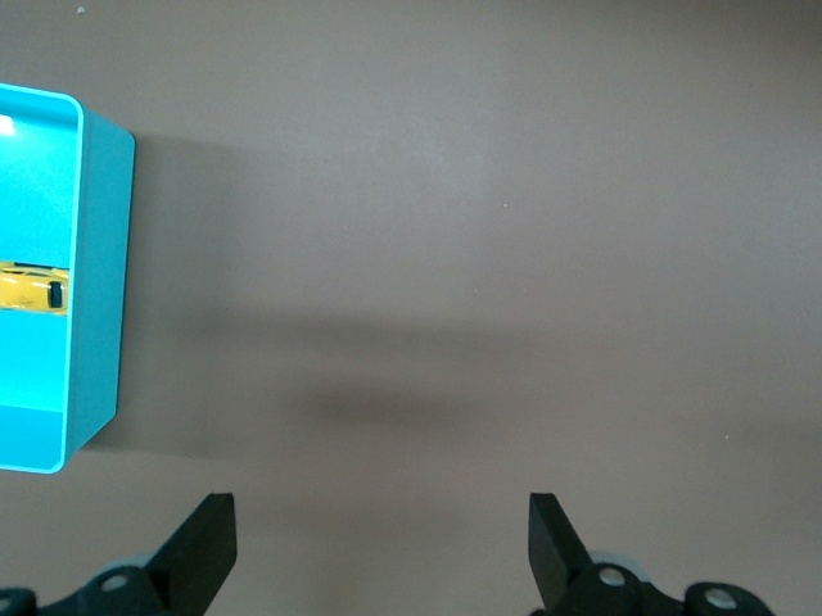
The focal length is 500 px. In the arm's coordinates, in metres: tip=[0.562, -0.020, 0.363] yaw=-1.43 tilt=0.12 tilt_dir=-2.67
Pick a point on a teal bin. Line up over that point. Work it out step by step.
Teal bin: pixel (67, 392)
Going straight down, the gripper lands at: (391, 302)
Offset right in the picture ≈ -0.278 m
Offset up in the picture ≈ -0.050 m
Picture right, in the arm's axes = (cos(yaw), sin(yaw)) = (cos(-1.43), sin(-1.43)) = (0.140, -0.990)
Picture up, in the arm's axes = (-sin(yaw), cos(yaw)) = (0.990, 0.140)
Move = offset right * picture right + offset up * picture up = -0.278 * (0.140, -0.990) + (-0.050) * (0.990, 0.140) = (-0.088, 0.268) m
Goal = tip + move = (0.562, -0.020) + (-0.088, 0.268) = (0.474, 0.248) m
Length of the move = sqrt((-0.088)^2 + 0.268^2) = 0.282 m
Lined up before moving (within 0.02 m)? 0.282 >= 0.02, so no
